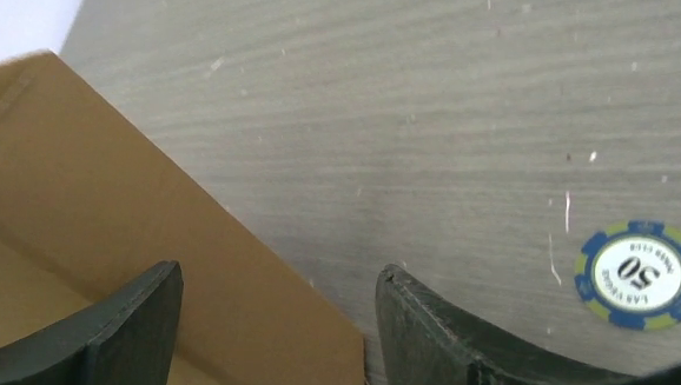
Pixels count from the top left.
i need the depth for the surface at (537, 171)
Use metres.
About 0.229m from the camera.
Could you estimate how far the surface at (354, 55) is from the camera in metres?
About 0.328m from the camera.
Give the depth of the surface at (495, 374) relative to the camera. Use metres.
It's 0.070m away.
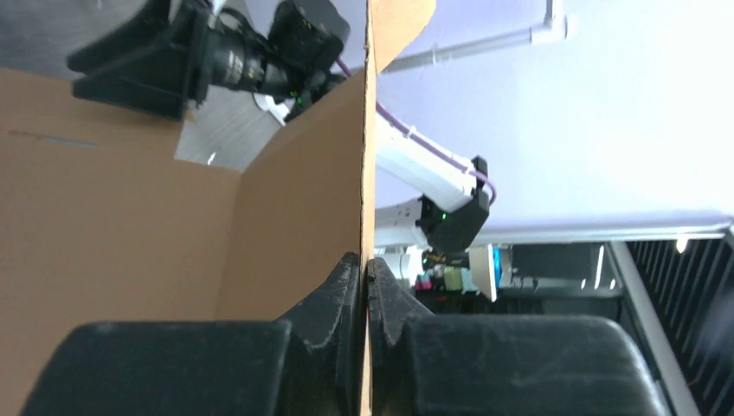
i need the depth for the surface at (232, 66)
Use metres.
About 0.358m from the camera.
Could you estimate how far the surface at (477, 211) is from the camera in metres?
About 0.496m from the camera.
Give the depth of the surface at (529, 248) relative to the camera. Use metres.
It's 1.084m away.
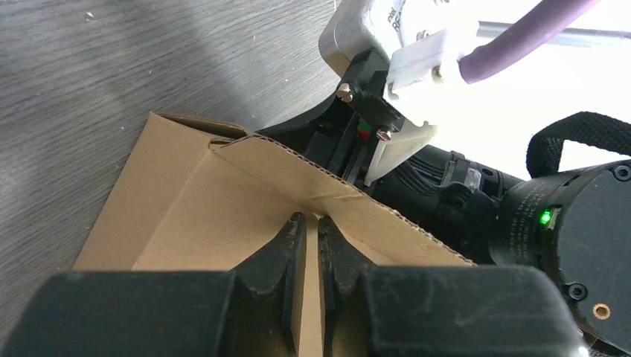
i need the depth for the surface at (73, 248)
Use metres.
About 0.166m from the camera.
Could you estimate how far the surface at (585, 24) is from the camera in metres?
About 0.508m from the camera.
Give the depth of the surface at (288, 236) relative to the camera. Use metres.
It's 0.108m away.
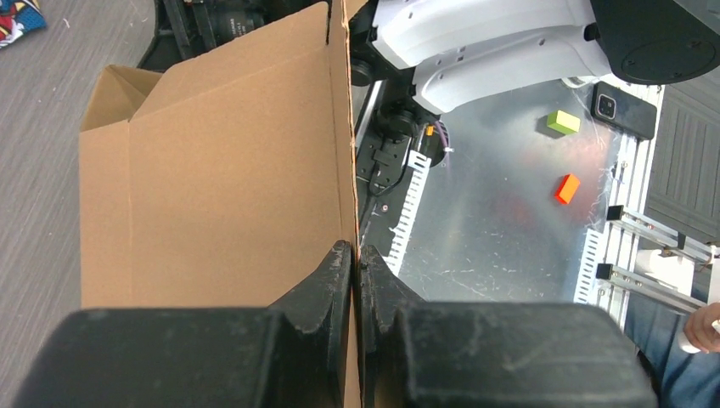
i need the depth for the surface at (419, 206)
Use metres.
About 0.580m from the camera.
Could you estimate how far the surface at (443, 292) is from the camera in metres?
About 0.575m from the camera.
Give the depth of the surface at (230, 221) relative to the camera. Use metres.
It's 0.202m away.
